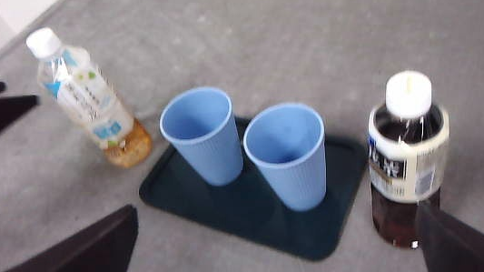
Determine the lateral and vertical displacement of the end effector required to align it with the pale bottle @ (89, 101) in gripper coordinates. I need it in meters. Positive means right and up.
(-0.216, -0.082)
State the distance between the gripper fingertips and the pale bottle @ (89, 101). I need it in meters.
0.416
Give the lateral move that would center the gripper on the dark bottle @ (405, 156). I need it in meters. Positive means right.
+0.094
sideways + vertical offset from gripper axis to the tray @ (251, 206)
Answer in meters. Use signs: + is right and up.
(-0.030, -0.200)
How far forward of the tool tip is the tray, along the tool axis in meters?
0.309
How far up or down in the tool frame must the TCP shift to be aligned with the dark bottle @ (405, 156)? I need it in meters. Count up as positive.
-0.063
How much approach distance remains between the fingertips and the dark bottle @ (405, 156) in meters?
0.166
